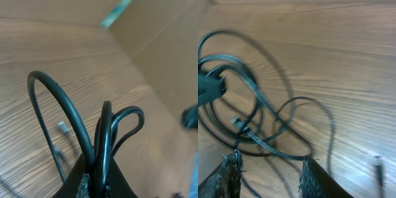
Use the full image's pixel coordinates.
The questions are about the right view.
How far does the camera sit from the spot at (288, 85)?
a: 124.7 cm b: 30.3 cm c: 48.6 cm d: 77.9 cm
c
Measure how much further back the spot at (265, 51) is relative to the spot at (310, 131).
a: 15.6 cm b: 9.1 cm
a
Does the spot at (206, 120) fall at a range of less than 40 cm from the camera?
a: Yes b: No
b
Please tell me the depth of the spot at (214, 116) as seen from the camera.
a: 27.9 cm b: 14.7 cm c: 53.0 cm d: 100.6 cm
c
